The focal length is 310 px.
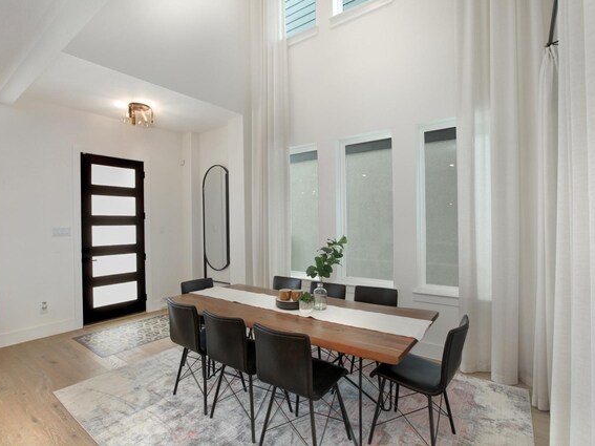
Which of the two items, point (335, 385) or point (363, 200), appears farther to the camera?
point (363, 200)

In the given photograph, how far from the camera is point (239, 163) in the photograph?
177 inches

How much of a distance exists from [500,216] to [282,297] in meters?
2.02

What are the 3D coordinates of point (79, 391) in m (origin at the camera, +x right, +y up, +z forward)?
(-1.84, -1.43, 2.61)

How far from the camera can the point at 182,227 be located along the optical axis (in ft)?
17.8

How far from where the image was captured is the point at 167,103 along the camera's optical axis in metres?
3.97

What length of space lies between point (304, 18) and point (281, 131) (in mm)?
1649

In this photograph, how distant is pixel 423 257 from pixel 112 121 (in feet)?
15.2

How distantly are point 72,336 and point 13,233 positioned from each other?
4.72ft

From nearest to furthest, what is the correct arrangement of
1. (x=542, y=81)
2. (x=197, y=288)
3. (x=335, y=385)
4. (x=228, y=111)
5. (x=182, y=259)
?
(x=335, y=385)
(x=542, y=81)
(x=197, y=288)
(x=228, y=111)
(x=182, y=259)

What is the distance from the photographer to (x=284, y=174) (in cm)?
419

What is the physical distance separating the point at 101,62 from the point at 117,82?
371 mm

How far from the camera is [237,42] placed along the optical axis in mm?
4376

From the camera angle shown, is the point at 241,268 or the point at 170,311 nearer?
the point at 170,311

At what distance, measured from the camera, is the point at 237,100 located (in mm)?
4361

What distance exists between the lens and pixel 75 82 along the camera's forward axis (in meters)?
3.31

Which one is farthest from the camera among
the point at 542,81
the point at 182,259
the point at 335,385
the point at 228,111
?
the point at 182,259

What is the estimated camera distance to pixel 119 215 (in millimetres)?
4634

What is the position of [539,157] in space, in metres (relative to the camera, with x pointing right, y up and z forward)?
(2.01, 0.54, 2.59)

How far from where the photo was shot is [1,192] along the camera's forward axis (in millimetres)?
3589

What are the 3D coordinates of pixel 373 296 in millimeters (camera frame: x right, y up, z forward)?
(692, -673, 2846)

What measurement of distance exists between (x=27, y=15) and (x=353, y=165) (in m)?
3.42
